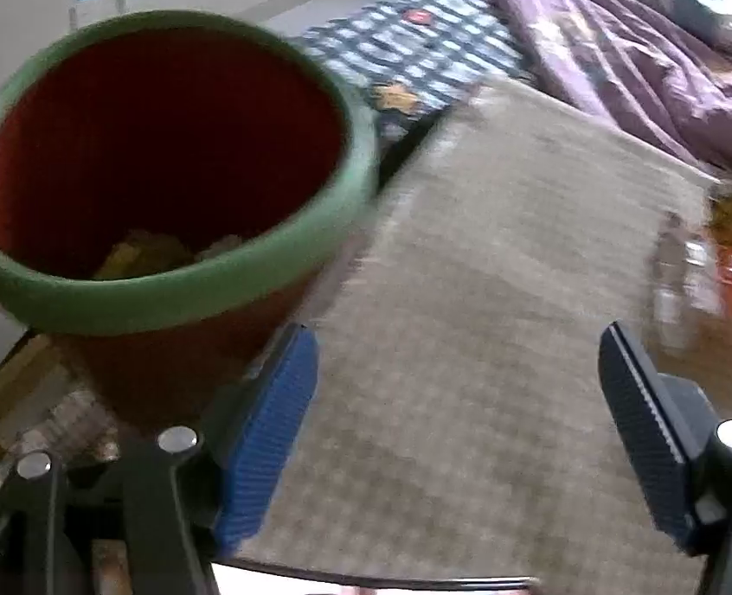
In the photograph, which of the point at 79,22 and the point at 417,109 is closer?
the point at 417,109

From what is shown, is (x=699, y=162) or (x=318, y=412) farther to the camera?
(x=699, y=162)

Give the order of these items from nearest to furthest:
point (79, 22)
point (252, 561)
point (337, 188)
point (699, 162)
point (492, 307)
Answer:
point (252, 561)
point (337, 188)
point (492, 307)
point (699, 162)
point (79, 22)

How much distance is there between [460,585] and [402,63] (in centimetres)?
98.1

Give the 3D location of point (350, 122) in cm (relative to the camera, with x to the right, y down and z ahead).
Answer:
(-1.0, -9.3, 27.7)

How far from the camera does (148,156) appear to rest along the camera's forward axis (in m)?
0.383

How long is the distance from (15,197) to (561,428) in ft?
1.136

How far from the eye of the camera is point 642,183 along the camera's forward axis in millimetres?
372

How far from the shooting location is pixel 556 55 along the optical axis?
3.541 ft

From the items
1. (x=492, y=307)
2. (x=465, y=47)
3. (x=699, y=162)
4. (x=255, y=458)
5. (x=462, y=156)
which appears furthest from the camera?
(x=465, y=47)

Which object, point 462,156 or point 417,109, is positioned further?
point 417,109

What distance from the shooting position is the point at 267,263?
0.210 m

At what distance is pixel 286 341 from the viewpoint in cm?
11.4

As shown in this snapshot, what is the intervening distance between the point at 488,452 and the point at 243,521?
185 millimetres

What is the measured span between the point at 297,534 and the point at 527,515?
0.338ft

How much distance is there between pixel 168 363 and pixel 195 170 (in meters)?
0.198

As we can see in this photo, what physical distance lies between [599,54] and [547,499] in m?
1.171

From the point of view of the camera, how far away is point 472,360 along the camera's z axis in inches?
10.69

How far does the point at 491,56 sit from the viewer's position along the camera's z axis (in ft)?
3.535

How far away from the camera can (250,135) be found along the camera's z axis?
363mm

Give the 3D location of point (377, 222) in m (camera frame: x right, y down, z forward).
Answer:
(0.007, -0.044, 0.314)

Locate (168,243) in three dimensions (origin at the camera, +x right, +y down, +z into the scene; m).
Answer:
(-0.171, -0.040, 0.435)

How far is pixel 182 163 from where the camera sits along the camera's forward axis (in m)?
0.392
